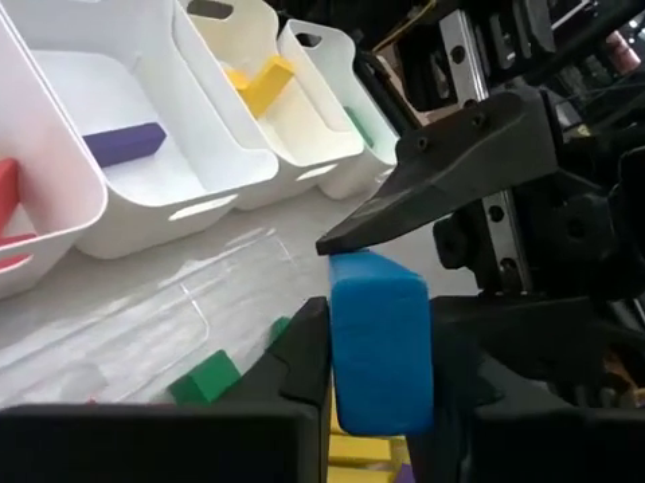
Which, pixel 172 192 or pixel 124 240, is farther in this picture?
pixel 172 192

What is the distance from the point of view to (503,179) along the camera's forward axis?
0.453 feet

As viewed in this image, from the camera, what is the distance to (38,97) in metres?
0.23

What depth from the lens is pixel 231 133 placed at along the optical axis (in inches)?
13.63

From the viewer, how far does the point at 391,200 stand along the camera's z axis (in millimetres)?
130

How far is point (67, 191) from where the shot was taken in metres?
0.23

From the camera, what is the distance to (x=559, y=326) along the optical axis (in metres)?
0.14

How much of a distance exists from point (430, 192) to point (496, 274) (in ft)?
0.20

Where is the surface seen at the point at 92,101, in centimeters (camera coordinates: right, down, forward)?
(-18.3, -11.2, 33.9)

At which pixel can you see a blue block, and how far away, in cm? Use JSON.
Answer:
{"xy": [382, 341], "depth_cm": 6.8}

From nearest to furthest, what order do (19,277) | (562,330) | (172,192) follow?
(562,330) → (19,277) → (172,192)

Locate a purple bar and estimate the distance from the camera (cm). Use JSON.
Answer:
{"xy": [124, 141], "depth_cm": 31.3}

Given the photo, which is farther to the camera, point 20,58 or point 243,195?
point 243,195

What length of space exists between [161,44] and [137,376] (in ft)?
0.87

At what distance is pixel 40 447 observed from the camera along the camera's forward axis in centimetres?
3.5

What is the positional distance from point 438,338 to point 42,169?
0.820 feet

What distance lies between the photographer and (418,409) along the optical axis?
6.8cm

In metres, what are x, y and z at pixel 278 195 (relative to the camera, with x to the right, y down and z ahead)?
(-0.041, -0.043, 0.403)

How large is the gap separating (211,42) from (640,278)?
0.44 metres
